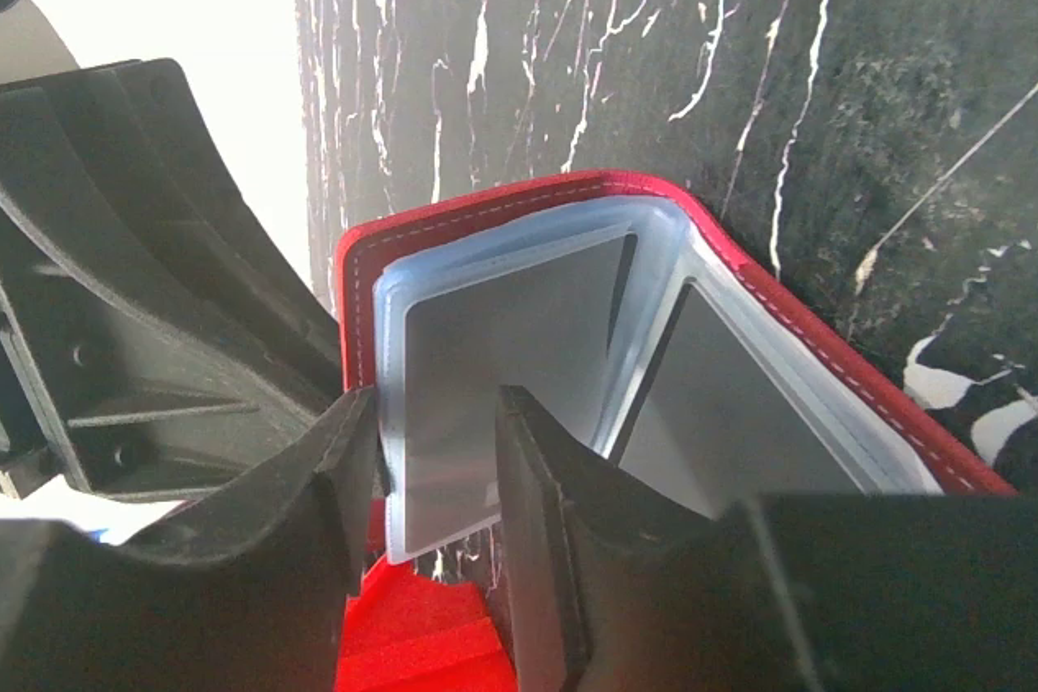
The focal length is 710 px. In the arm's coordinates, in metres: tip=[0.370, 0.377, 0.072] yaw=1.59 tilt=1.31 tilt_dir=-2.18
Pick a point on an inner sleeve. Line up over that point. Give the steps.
Inner sleeve: pixel (487, 315)
Spot straight below the gripper: (635, 369)
Error right in the picture: about 0.003 m
Error up in the picture: about 0.018 m
Picture right, in the arm's axes = (cos(yaw), sin(yaw)) = (cos(1.59), sin(1.59)) = (-0.019, 1.000)
Picture up, in the arm's axes = (-sin(yaw), cos(yaw)) = (-1.000, -0.019)
Move = error right * picture right + error up * picture up = 0.003 * (-0.019, 1.000) + 0.018 * (-1.000, -0.019) = (-0.018, 0.003) m
Target = tip + move = (0.370, 0.377) + (-0.018, 0.003) = (0.352, 0.380) m
Distance to move = sqrt((-0.018)^2 + 0.003^2) = 0.018 m
Lined up already (within 0.02 m)? 0.018 < 0.02, so yes
